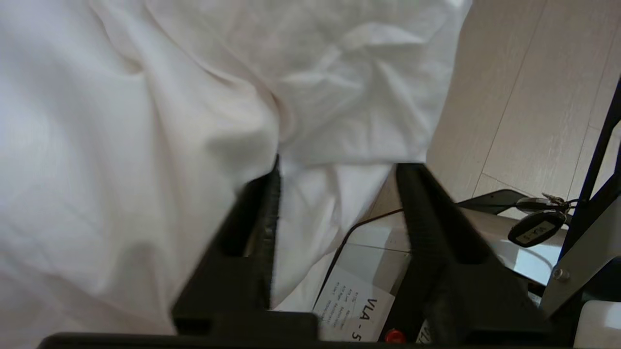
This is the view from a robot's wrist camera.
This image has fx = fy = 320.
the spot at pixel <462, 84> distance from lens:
33.9 inches
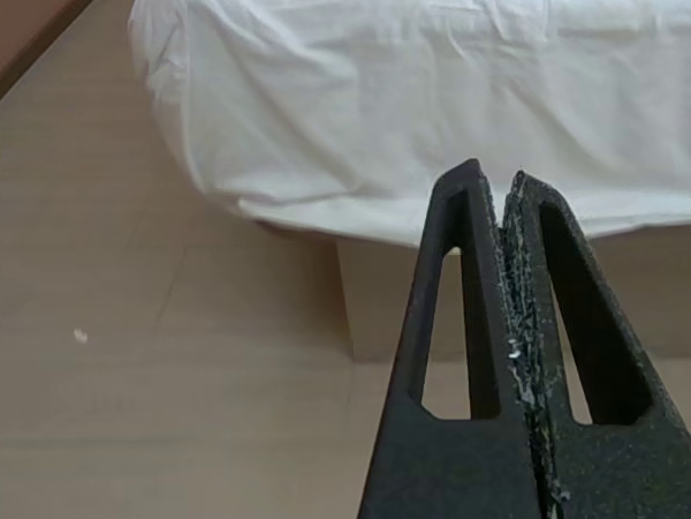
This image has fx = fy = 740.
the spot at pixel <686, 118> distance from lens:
27.0 inches
